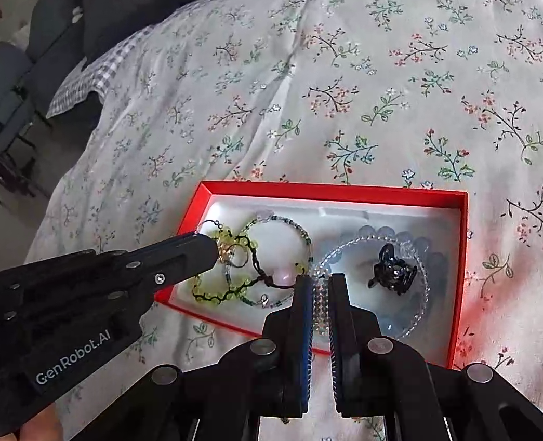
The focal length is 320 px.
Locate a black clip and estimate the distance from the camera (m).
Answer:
[391, 268], 0.150 m

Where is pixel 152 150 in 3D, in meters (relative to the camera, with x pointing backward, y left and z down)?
(-0.385, 0.155, -0.086)

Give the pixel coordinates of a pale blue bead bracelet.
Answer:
[416, 318]

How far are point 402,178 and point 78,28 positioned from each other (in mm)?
1480

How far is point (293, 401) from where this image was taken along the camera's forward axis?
2.82 inches

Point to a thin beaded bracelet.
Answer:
[304, 235]

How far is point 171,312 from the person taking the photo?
25.3 cm

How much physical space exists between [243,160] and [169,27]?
0.499 meters

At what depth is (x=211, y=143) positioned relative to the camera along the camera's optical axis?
0.332 m

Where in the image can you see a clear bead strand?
(319, 302)

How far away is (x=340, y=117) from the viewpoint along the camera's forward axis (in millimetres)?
277

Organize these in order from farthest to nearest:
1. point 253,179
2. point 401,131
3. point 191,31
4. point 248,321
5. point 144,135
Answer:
point 191,31
point 144,135
point 253,179
point 401,131
point 248,321

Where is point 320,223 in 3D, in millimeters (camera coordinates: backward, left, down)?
(-195, -30, 2)

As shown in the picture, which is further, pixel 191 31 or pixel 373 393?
pixel 191 31

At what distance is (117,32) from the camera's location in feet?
2.502

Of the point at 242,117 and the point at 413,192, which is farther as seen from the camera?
the point at 242,117

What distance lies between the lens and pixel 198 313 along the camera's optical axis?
19.0 centimetres

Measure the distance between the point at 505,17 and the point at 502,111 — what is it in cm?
14.3

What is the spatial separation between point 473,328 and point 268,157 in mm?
221

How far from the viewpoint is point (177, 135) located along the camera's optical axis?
14.69 inches

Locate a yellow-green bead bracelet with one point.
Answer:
[209,297]

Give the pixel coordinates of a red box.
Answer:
(458, 253)

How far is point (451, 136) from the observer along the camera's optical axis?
219mm
